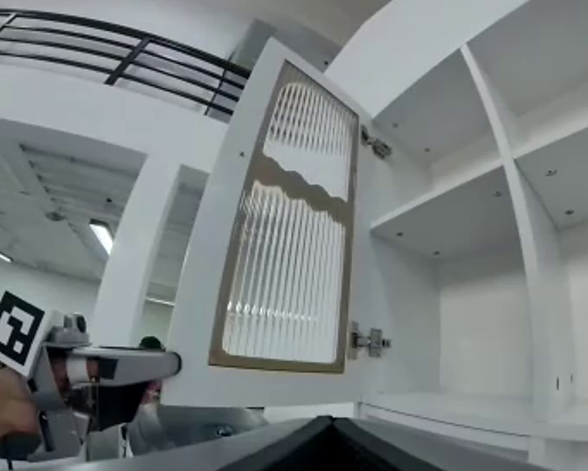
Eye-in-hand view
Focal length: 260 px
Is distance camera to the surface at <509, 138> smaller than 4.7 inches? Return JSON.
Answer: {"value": false}
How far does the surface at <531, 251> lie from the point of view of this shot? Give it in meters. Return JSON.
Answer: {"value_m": 0.209}
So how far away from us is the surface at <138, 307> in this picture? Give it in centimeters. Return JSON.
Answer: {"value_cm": 125.6}
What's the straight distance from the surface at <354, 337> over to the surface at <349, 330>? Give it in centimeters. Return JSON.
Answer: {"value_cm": 1.5}
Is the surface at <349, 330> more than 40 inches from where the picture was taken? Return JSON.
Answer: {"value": false}
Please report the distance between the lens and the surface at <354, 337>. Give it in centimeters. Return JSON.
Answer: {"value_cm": 39.3}
